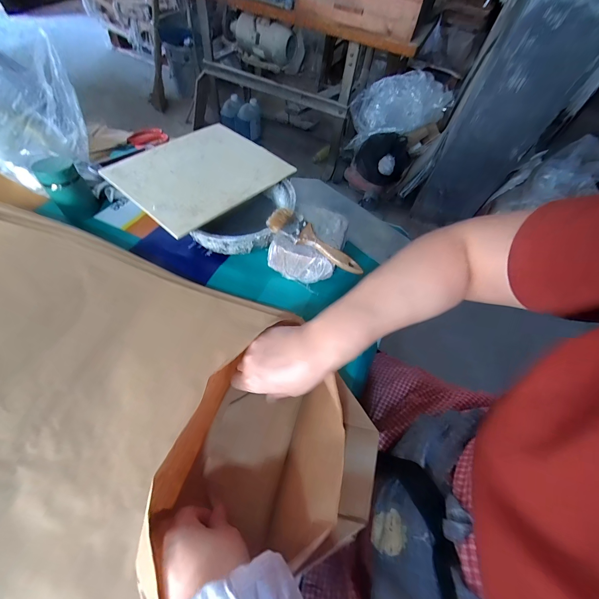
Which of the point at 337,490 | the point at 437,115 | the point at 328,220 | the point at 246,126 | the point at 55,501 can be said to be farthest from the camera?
the point at 246,126

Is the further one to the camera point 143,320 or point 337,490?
point 143,320

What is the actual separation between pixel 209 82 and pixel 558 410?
2175 millimetres

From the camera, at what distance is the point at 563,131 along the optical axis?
1954mm

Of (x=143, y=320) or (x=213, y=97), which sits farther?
(x=213, y=97)

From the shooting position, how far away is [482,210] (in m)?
1.39

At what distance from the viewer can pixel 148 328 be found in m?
0.40

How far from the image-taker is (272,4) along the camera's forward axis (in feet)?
4.27

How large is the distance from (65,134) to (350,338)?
2.490 ft

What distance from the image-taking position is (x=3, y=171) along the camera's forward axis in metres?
0.56

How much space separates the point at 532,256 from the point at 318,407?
252 millimetres

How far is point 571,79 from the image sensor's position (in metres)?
0.88

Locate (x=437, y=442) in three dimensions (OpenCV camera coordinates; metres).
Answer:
(0.159, 0.164, 0.330)

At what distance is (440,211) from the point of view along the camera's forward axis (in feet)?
5.29

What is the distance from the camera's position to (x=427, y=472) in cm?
30.8

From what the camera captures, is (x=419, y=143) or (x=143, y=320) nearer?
(x=143, y=320)

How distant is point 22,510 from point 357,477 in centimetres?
33.7

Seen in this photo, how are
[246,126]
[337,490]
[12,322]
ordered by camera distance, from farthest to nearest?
[246,126], [12,322], [337,490]

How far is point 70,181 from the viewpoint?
1.687 feet

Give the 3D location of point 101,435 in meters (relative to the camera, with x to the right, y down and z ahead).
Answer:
(-0.225, 0.154, 0.326)

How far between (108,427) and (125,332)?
119 mm

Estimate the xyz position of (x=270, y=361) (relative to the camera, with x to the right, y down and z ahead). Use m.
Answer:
(-0.029, 0.063, 0.292)

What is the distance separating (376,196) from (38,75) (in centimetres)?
151.9
